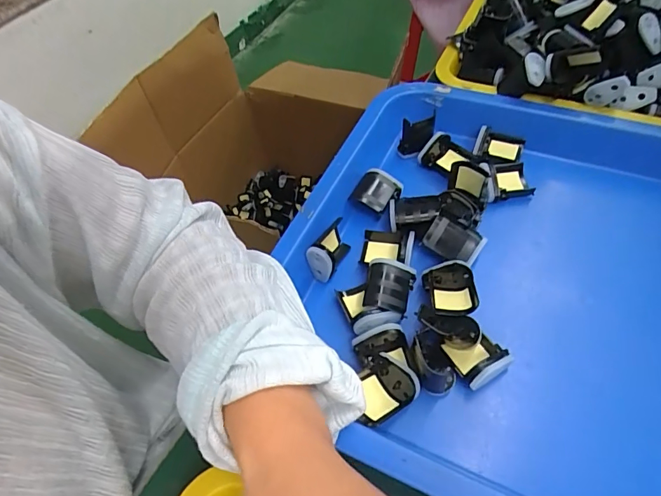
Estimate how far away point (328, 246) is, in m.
0.336
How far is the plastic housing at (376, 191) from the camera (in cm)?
38.7
